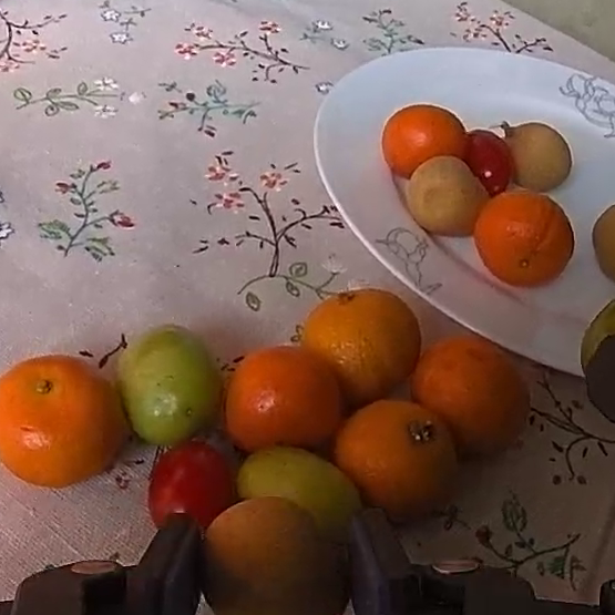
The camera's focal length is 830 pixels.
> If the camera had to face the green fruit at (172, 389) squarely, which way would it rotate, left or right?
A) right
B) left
B
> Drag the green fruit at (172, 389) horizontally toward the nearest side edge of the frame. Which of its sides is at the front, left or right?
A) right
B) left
B
